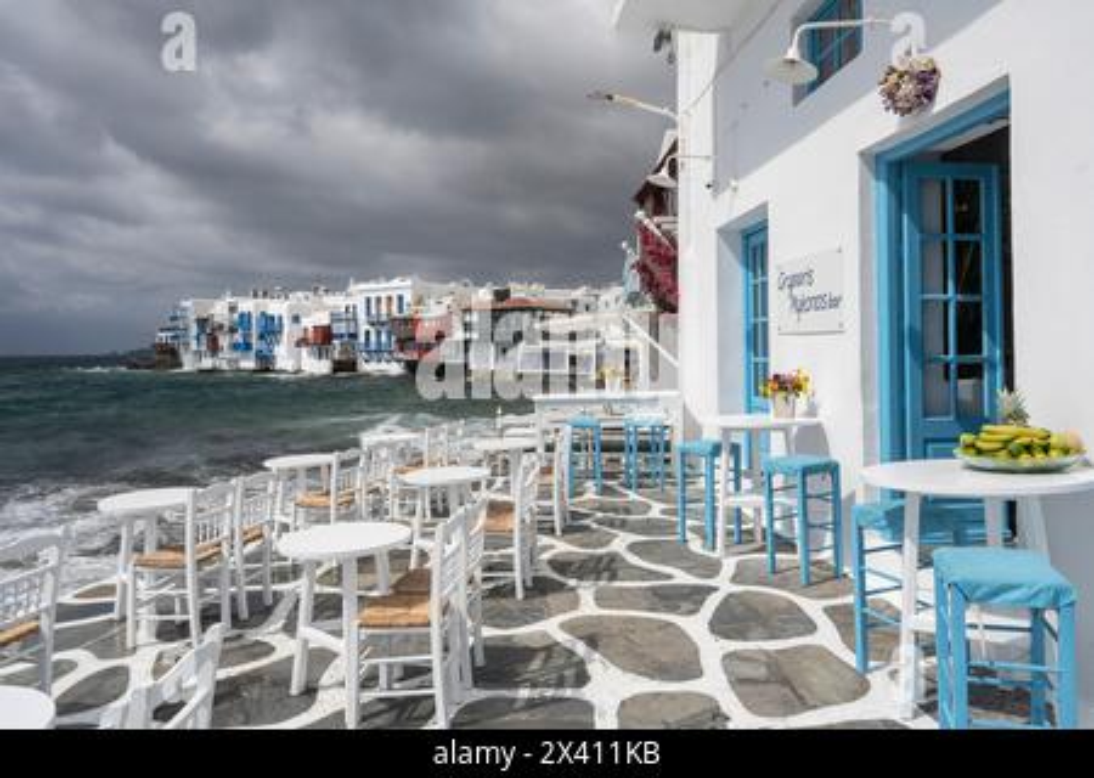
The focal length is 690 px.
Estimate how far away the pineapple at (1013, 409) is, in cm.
320.2
